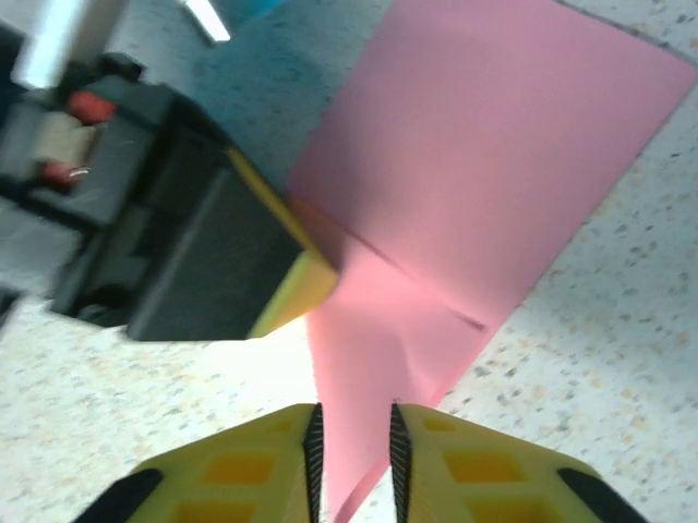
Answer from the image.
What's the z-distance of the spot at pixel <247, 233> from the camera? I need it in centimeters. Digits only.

11.9

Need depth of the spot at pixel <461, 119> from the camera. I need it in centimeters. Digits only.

14.9

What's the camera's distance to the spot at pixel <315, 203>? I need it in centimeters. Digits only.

16.9

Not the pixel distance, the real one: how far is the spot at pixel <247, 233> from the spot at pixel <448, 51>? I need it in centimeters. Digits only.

9.7

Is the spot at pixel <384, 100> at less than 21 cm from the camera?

yes

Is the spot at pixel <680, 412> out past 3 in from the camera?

yes

